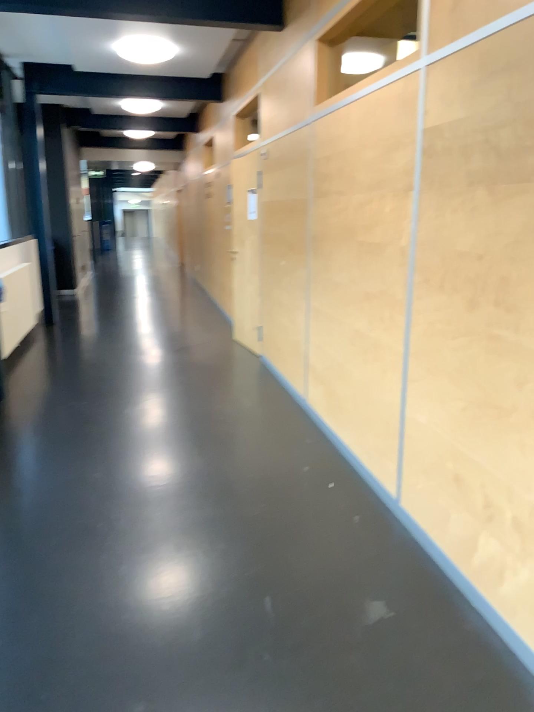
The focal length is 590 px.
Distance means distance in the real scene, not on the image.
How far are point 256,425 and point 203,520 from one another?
50.4 inches

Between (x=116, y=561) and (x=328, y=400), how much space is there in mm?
1596

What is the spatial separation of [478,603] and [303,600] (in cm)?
65

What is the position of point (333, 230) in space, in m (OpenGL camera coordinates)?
(0.41, 0.71, -3.55)

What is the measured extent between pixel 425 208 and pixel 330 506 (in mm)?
1544

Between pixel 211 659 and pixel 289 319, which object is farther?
pixel 289 319

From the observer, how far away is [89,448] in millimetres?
3723

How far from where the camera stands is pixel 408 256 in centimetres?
255

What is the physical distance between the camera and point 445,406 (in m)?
2.40

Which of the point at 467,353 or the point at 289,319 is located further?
the point at 289,319

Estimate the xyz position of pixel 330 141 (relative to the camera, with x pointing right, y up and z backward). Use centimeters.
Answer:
(41, 129, -368)

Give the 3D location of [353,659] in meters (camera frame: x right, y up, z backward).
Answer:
(0.29, -1.05, -1.99)

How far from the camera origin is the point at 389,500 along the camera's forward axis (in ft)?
9.76

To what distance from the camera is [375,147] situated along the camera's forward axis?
3016 millimetres

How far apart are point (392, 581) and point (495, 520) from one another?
0.52 metres

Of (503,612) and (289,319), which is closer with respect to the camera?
(503,612)

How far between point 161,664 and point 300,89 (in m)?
3.44

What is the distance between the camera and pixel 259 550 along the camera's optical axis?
103 inches

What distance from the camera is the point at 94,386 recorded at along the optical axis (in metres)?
4.95

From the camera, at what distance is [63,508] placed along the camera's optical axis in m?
2.97

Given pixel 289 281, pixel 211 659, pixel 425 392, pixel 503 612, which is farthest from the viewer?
pixel 289 281

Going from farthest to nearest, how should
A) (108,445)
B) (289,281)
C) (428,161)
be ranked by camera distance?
(289,281) > (108,445) > (428,161)

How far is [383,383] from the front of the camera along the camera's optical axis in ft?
9.56
